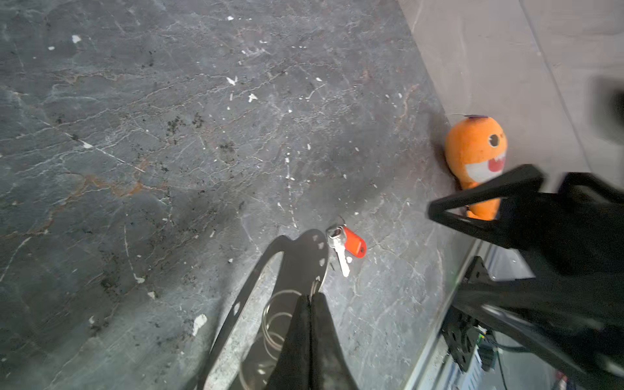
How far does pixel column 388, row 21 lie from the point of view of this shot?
~19.1 in
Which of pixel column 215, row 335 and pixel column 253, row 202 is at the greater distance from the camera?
pixel column 253, row 202
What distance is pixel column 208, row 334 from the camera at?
~6.5 in
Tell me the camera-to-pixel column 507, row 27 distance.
~18.4 in
